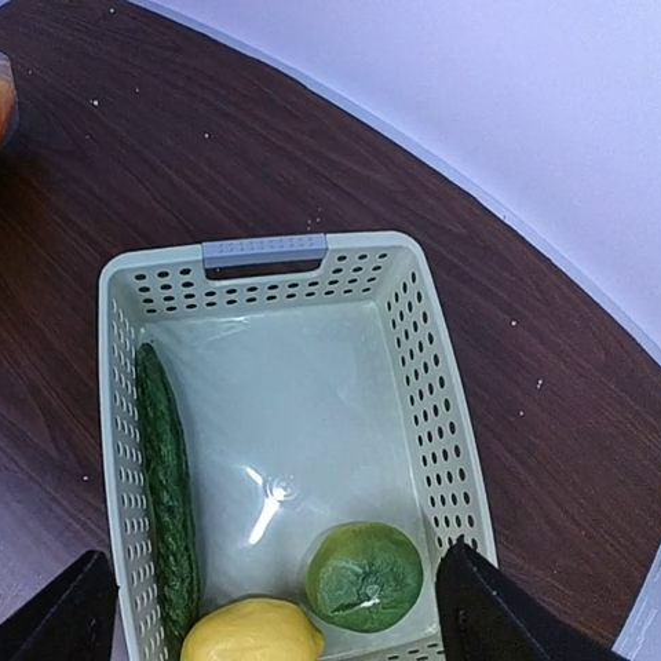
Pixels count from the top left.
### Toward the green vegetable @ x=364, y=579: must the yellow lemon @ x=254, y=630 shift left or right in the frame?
right

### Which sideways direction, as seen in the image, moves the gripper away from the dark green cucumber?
right

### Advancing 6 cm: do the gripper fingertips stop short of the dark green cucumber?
yep

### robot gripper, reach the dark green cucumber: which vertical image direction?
down

